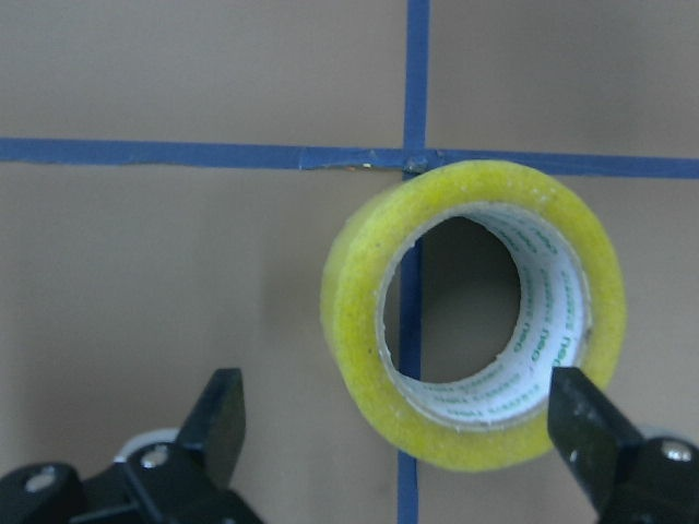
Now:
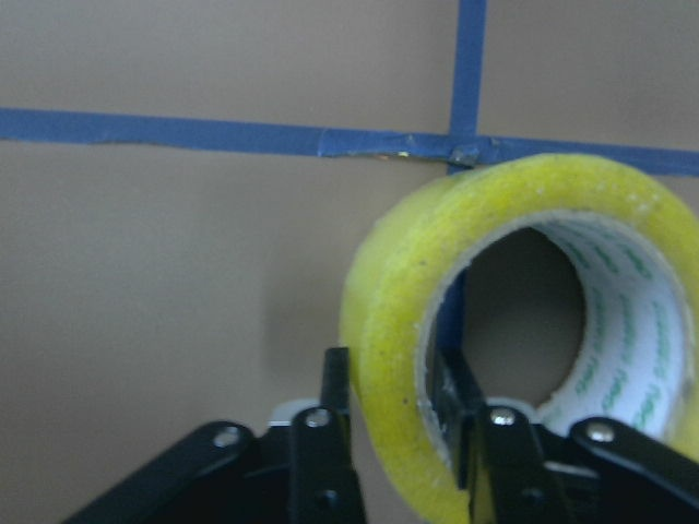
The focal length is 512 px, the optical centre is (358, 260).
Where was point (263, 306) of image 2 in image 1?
[259, 290]
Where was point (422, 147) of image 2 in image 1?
[381, 159]
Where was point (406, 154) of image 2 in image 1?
[369, 165]
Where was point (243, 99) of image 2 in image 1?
[238, 126]
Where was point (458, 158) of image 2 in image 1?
[410, 167]
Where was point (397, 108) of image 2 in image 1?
[360, 129]
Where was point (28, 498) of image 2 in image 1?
[73, 452]
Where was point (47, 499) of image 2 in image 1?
[88, 453]
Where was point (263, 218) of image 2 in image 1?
[257, 220]
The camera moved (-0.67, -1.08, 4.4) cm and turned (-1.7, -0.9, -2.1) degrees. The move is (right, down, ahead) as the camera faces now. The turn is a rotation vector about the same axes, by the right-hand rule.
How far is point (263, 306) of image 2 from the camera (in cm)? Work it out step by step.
Same point in image 1: (259, 290)
Lens distortion: small
Without the rotation = (259, 290) rotated by (1.7, 0.9, 2.1) degrees = (267, 271)
Shift in y = 271 - 306 = -35 px
Pixels from centre = 271 - 260 = 11 px
Depth = (focal length · move down - pixels from centre · move ahead) / shift = (512 · (-1.08) - 11 · 4.4) / (-35) = (-552.96 - 48.4) / (-35) = -601.36 / (-35) = 17.2 cm
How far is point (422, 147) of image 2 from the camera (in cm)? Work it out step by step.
Same point in image 1: (381, 159)
Lens distortion: small
Without the rotation = (381, 159) rotated by (1.7, 0.9, 2.1) degrees = (393, 144)
Shift in x = 393 - 422 = -29 px
Pixels from centre = 393 - 358 = 35 px
Depth = (focal length · move right - pixels from centre · move ahead) / shift = (512 · (-0.67) - 35 · 4.4) / (-29) = (-343.04 - 154) / (-29) = -497.04 / (-29) = 17.1 cm
